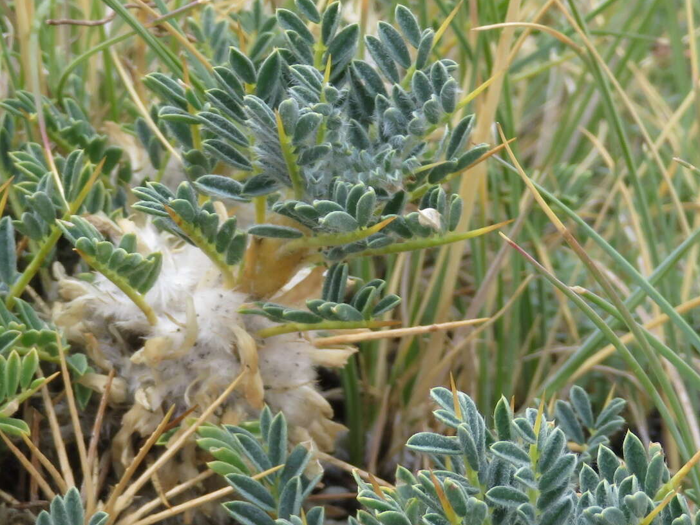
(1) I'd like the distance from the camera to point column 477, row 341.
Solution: 51.2 cm or so.
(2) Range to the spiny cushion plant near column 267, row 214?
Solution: 44.1 cm or so.
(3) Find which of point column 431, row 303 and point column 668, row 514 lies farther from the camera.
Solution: Point column 431, row 303 is farther.
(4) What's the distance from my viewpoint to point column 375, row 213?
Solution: Around 42.1 cm.
